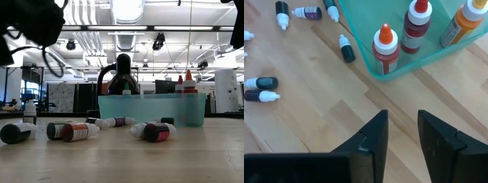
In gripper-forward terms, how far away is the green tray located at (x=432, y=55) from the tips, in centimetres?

It's 15.0 cm.

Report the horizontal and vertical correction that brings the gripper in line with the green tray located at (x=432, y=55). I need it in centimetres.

It needs 5.0 cm to the right and 1.8 cm up.

